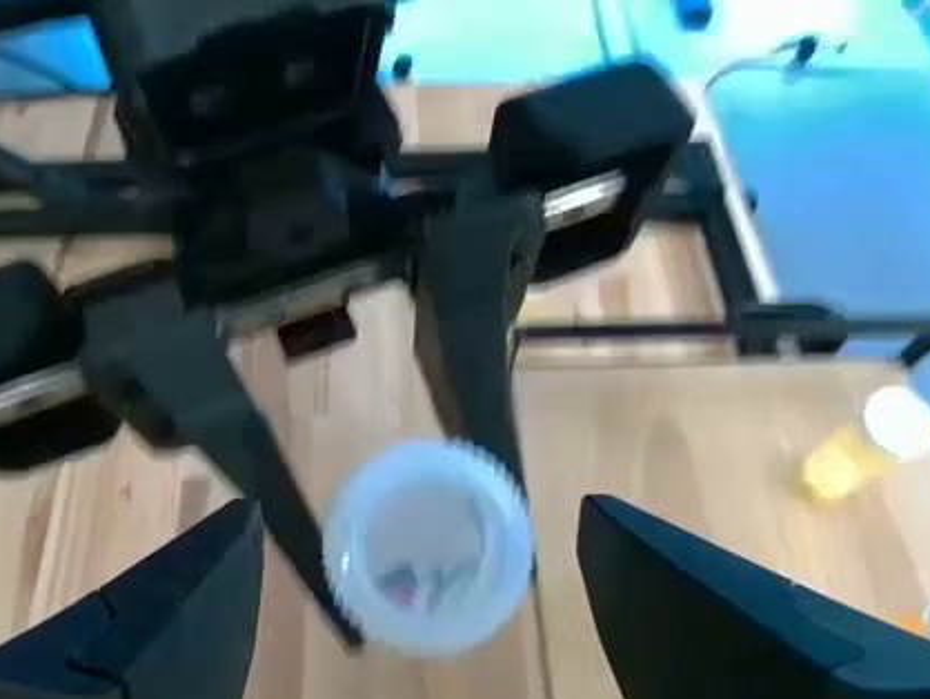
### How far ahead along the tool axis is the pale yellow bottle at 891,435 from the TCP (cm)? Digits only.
16.0

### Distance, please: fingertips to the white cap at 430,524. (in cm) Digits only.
1.2

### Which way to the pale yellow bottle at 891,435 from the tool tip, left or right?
right

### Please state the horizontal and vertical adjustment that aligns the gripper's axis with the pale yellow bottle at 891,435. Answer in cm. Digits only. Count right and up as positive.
[19.5, -5.4]

